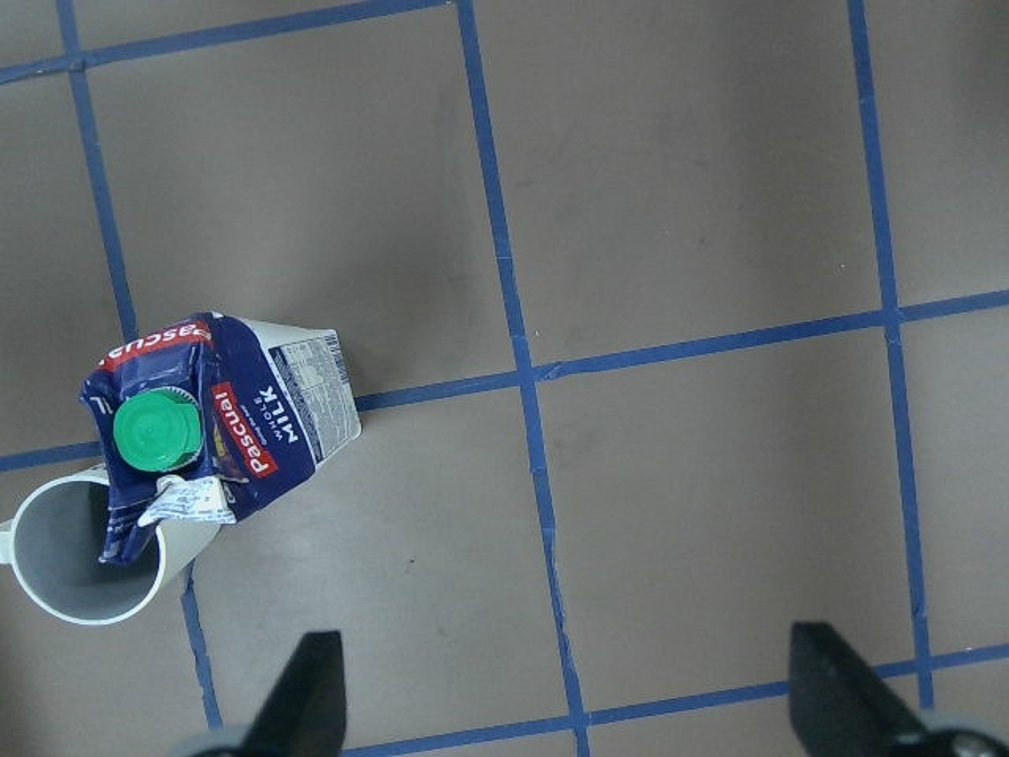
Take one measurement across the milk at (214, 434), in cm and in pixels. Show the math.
True size ≈ 8.8 cm
Endpoints: (173, 324), (245, 518)
Size in pixels = √((245 − 173)² + (518 − 324)²) = 207 px
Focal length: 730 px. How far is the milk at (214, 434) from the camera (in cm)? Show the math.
Distance from the camera = focal length × true size ÷ size in pixels = 730 × 8.8 ÷ 207 = 31.0 cm
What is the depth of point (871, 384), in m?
0.475
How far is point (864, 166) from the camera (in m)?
0.459
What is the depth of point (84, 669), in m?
0.493
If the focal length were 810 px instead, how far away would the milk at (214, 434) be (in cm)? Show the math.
Distance from the camera = focal length × true size ÷ size in pixels = 810 × 8.8 ÷ 207 = 34.4 cm
